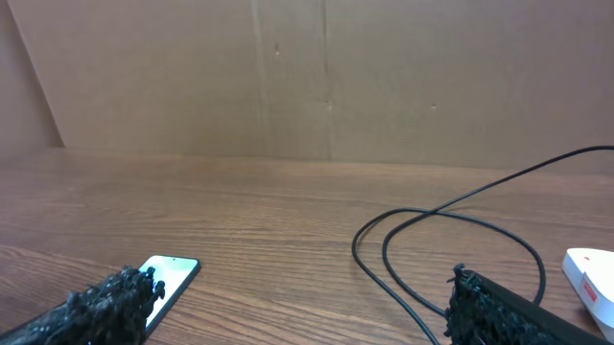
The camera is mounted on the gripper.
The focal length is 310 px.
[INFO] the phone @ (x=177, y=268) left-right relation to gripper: left
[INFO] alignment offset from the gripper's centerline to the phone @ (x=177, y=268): 6 in left, 8 in down
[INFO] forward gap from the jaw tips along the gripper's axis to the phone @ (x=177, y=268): 9 in
